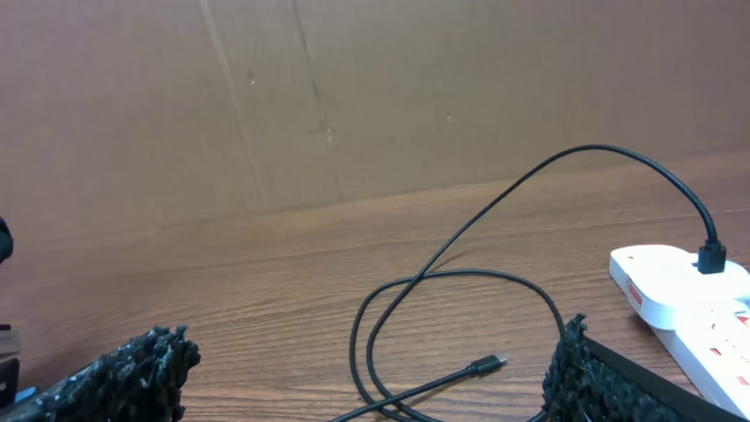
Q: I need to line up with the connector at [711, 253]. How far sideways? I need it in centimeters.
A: right by 23.1
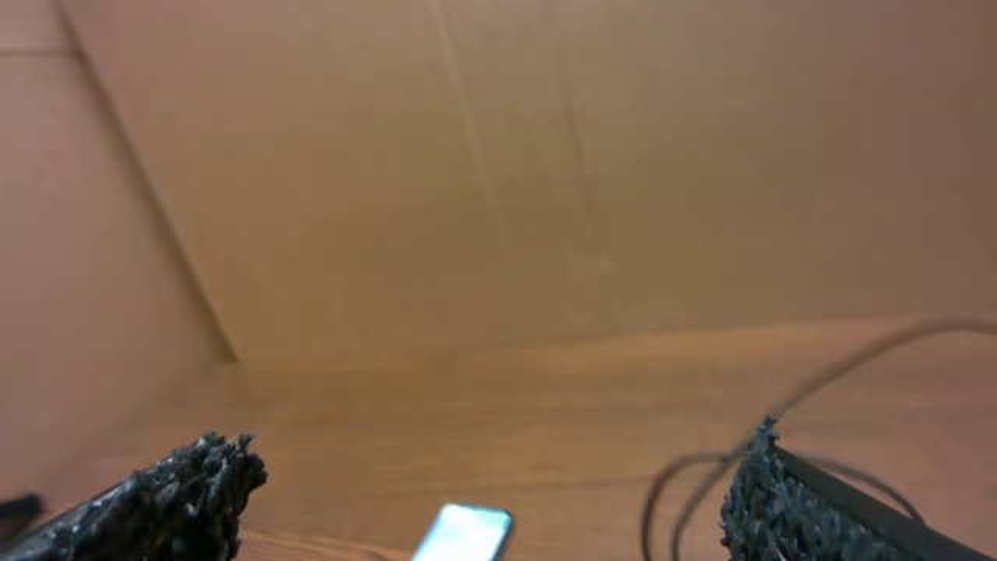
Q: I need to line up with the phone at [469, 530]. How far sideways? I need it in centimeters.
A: left by 2.4
